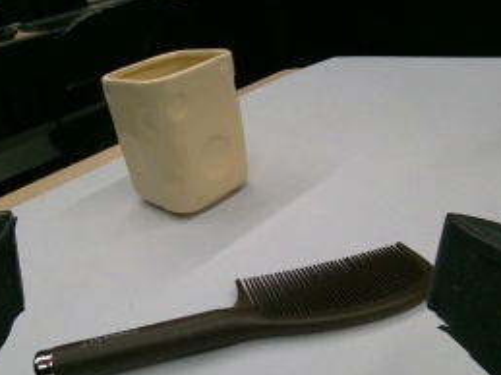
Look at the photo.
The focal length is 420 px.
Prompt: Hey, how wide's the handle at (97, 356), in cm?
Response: roughly 1.8 centimeters

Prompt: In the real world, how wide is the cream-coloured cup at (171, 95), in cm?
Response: roughly 9.7 centimeters

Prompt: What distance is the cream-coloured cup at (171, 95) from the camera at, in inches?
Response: roughly 11.1 inches

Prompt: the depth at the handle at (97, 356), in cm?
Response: roughly 20.8 centimeters

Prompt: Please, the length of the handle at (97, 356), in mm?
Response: roughly 111 millimeters

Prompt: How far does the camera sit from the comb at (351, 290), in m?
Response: roughly 0.224 meters

